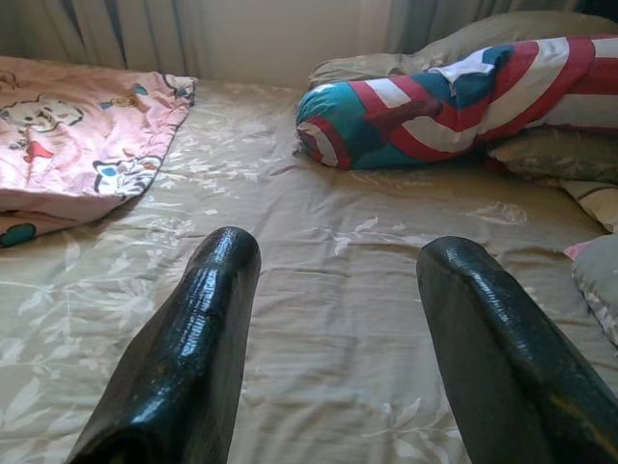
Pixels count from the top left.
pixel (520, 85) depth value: 80.6 cm
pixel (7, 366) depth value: 44.7 cm
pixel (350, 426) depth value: 43.4 cm
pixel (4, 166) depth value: 73.2 cm
